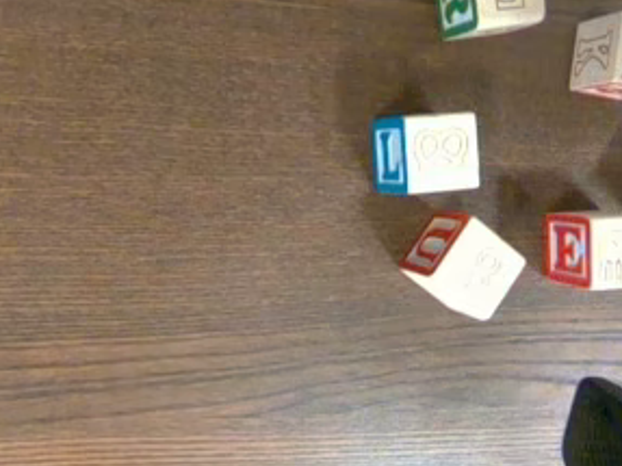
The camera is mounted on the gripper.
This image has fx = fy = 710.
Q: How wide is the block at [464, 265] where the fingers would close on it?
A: 4.1 centimeters
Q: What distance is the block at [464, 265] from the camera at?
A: 27.4 centimeters
